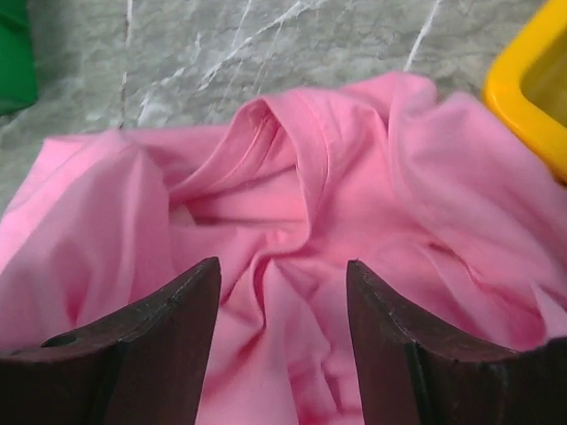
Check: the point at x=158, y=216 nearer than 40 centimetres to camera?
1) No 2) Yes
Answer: 2) Yes
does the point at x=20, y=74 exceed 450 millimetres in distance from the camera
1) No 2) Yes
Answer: 1) No
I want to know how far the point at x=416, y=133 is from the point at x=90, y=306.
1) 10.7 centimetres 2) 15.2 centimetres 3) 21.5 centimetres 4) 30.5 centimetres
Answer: 2) 15.2 centimetres
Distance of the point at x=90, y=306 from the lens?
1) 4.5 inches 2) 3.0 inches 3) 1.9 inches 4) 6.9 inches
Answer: 4) 6.9 inches
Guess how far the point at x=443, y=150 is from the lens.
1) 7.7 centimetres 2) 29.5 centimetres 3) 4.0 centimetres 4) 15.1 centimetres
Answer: 4) 15.1 centimetres
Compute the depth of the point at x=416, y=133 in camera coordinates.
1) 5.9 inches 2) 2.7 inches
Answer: 1) 5.9 inches
